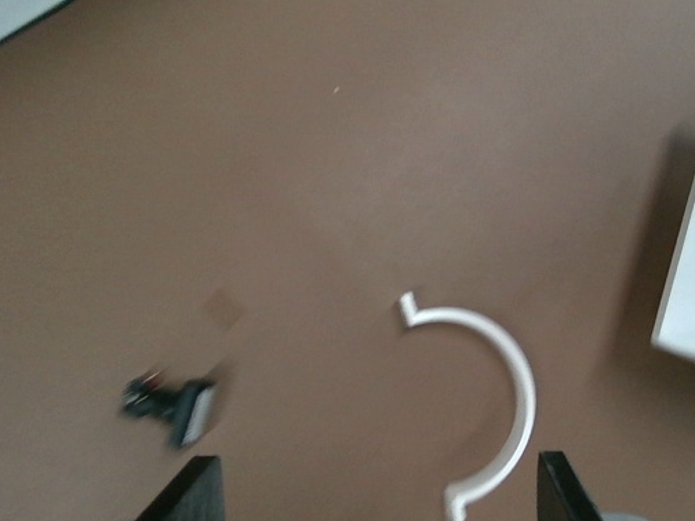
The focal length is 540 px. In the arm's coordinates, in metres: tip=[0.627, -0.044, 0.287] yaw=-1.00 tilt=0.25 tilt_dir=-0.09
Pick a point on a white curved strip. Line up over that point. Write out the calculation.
White curved strip: at (469, 491)
Going straight down, the gripper lands at: (353, 374)
Gap right in the image: about 0.094 m
Gap up in the image: about -0.097 m
Image right, in the arm's axes = (cos(yaw), sin(yaw)) = (cos(-1.00), sin(-1.00)) = (0.540, -0.841)
Image up, in the arm's axes = (-sin(yaw), cos(yaw)) = (0.841, 0.540)
Move = gap right * image right + gap up * image up = 0.094 * (0.540, -0.841) + (-0.097) * (0.841, 0.540) = (-0.031, -0.131) m
Goal = tip + move = (0.627, -0.044) + (-0.031, -0.131) = (0.596, -0.175) m
Length of the move = sqrt((-0.031)^2 + (-0.131)^2) = 0.135 m
Already lined up (within 0.02 m)? 0.135 >= 0.02, so no
